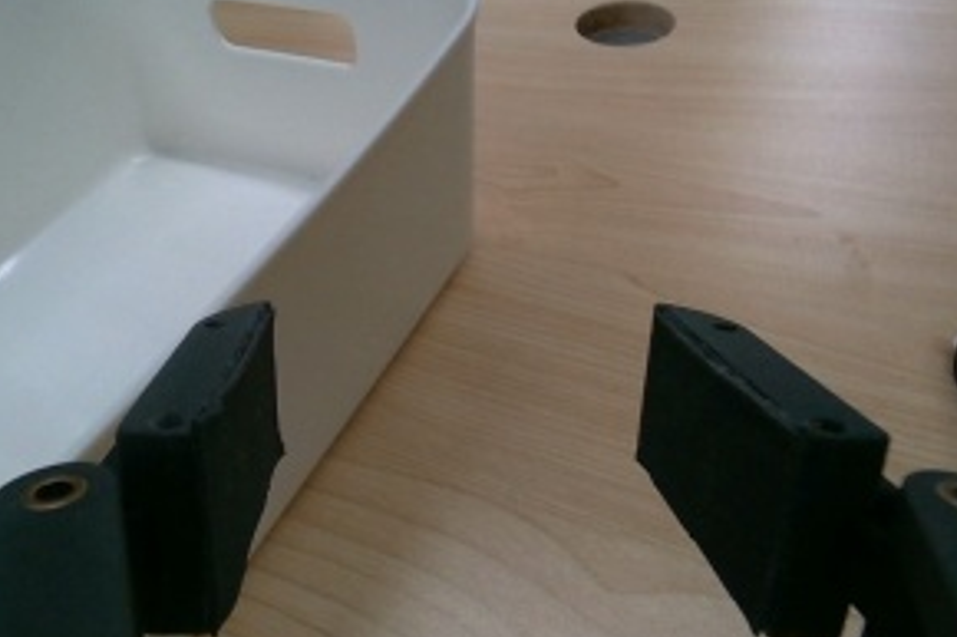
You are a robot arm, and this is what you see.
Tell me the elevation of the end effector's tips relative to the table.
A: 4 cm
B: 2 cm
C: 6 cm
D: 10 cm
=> D: 10 cm
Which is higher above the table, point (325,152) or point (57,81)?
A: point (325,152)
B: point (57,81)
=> B: point (57,81)
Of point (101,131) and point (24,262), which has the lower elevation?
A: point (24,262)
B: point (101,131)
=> A: point (24,262)
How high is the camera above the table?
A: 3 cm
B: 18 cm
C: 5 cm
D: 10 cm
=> B: 18 cm
